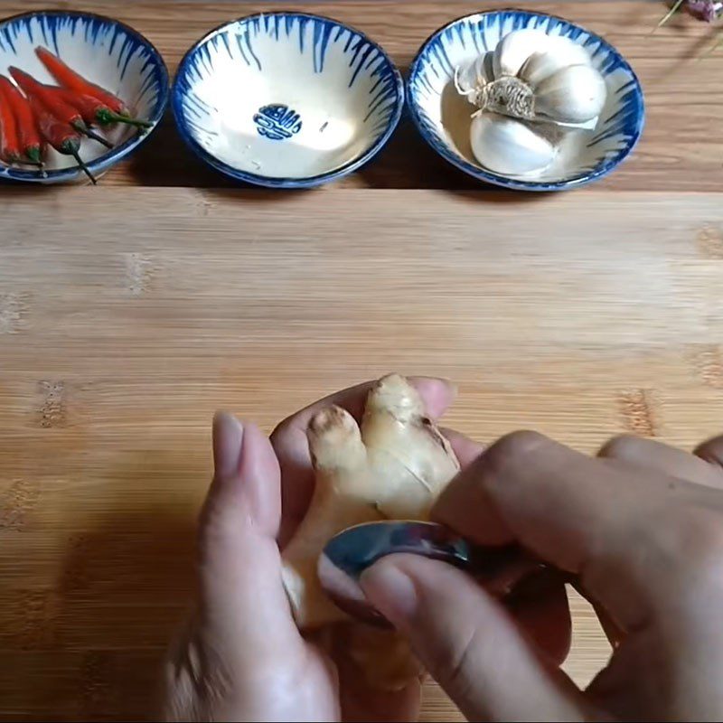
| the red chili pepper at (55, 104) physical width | 11 millimeters |
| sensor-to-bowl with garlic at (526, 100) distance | 624 millimeters |
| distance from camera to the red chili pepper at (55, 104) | 631 millimeters |
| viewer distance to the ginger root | 476 millimeters |
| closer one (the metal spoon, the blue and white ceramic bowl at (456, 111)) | the metal spoon |
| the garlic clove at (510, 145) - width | 24 millimeters |
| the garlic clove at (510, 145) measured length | 38 millimeters |
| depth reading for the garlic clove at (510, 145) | 615 millimeters |
